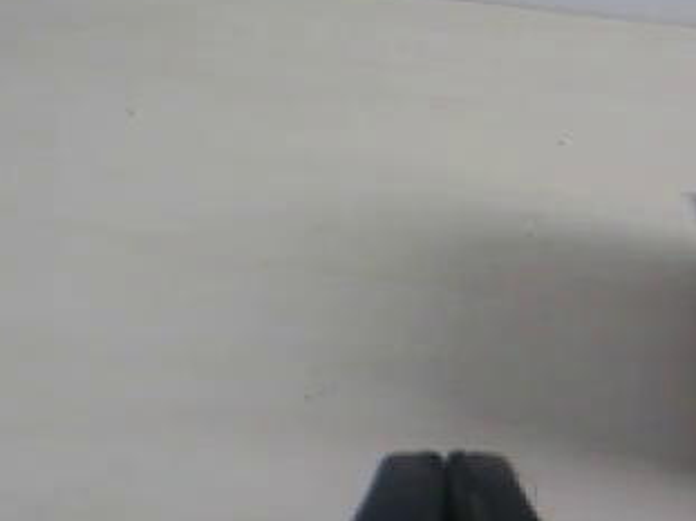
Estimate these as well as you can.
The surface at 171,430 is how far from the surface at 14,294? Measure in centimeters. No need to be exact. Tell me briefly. The real-world distance between the surface at 14,294 and the surface at 171,430 is approximately 9 centimeters.
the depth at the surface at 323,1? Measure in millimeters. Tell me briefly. The surface at 323,1 is at a depth of 648 millimeters.
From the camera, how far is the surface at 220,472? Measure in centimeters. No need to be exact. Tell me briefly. The surface at 220,472 has a depth from the camera of 35 centimeters.
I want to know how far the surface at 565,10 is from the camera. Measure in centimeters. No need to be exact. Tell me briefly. The surface at 565,10 has a depth from the camera of 67 centimeters.
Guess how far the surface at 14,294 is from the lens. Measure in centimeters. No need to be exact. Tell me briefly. From where the picture was taken, the surface at 14,294 is about 42 centimeters away.
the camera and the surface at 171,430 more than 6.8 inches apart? Yes.
